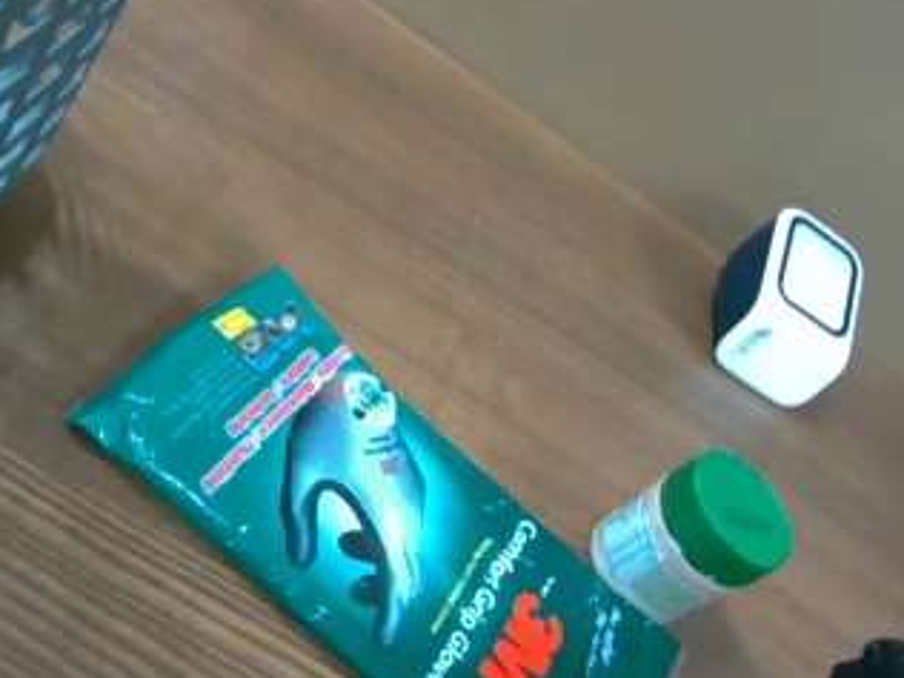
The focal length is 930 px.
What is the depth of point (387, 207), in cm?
58.6
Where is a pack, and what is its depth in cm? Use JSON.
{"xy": [479, 625], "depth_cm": 42.1}
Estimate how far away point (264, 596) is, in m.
0.39
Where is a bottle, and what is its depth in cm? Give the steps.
Pixel: (696, 539)
Endpoints: (604, 580), (773, 495)
Span in the image = √((773 - 604)² + (580 - 495)²) = 189 px
Real span ≈ 9.5 cm
Distance = focal length × real span / span in the image = 930 × 9.5 / 189 = 46.7 cm
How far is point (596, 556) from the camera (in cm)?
49.3
